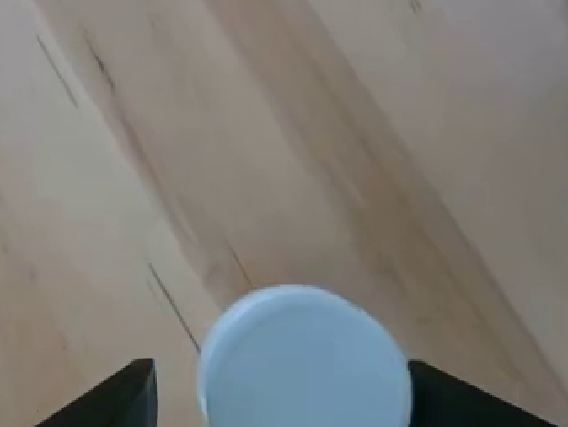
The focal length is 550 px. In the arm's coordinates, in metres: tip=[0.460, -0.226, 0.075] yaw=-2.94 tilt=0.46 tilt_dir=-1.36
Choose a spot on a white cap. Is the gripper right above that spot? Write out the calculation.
White cap: pixel (305, 387)
Where the gripper would land: (281, 385)
Error right in the picture ≈ 0.003 m
Error up in the picture ≈ 0.000 m
Picture right, in the arm's axes = (cos(yaw), sin(yaw)) = (cos(-2.94), sin(-2.94)) = (-0.980, -0.200)
Picture up, in the arm's axes = (-sin(yaw), cos(yaw)) = (0.200, -0.980)
Move = error right · picture right + error up · picture up = 0.003 · (-0.980, -0.200) + 0.000 · (0.200, -0.980) = (-0.003, -0.001) m
Goal = tip + move = (0.460, -0.226) + (-0.003, -0.001) = (0.457, -0.227) m
Distance to move = √((-0.003)² + (-0.001)²) = 0.003 m
Lined up (within 0.02 m)? 0.003 < 0.02, so yes
